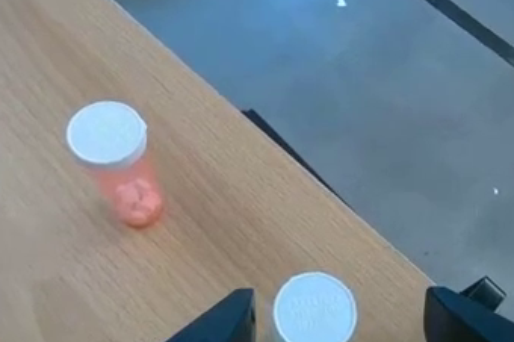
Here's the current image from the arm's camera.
Question: With the pale green bottle at x=312, y=321 as the goal, is the required motion of the pink-red bottle at x=117, y=162 to the left or to the right in the image?
[1] left
[2] right
Answer: 2

Question: Moving the pink-red bottle at x=117, y=162 toward the pale green bottle at x=312, y=321: up or down, as seen in the picture?
[1] down
[2] up
Answer: 1

